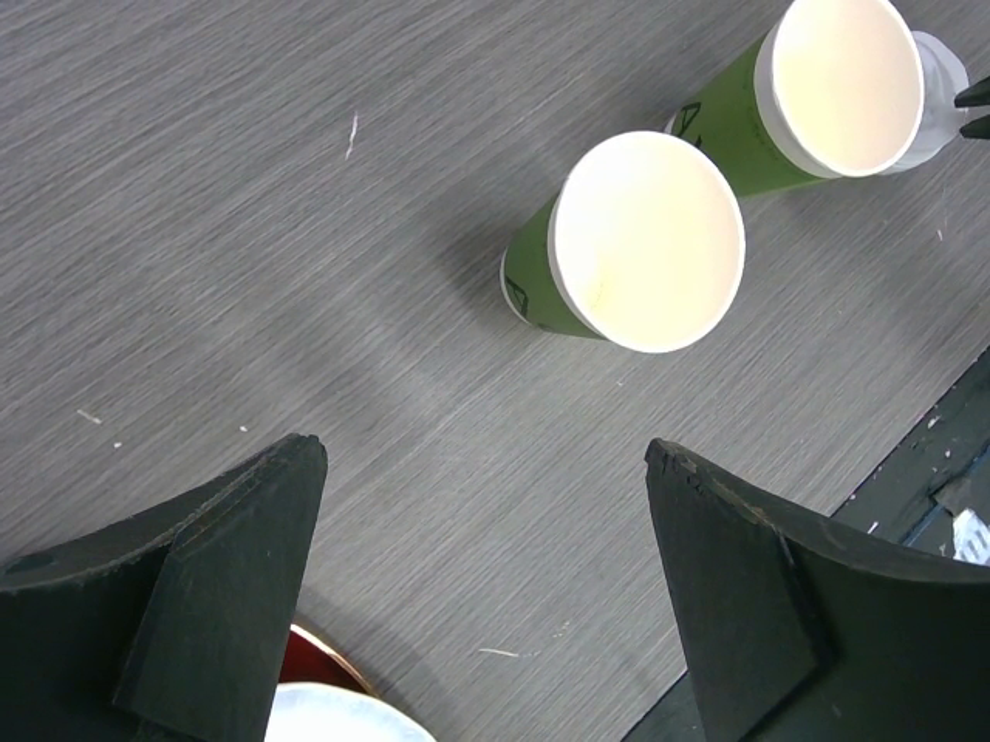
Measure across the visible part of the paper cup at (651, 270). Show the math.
True size ≈ 8.5 cm
Endpoints: (562, 193), (715, 325)
Size in pixels = sqrt((715 - 562)^2 + (325 - 193)^2) = 202 px
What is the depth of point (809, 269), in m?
0.406
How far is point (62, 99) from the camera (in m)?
0.274
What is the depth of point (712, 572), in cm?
10.5
